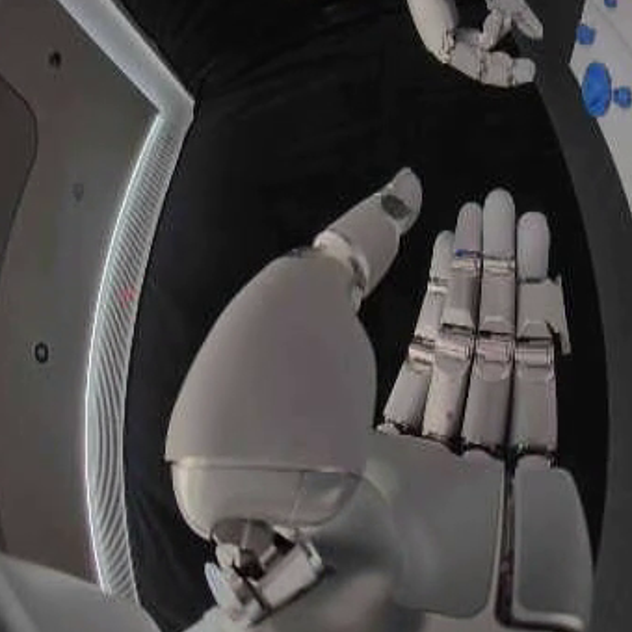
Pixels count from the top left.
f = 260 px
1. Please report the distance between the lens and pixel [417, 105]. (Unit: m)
0.681
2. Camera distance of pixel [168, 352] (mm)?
874
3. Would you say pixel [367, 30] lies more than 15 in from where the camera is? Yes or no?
Yes.
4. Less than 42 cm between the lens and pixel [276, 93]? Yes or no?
No.
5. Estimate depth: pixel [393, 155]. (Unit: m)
0.687
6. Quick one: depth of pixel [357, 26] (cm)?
92.0
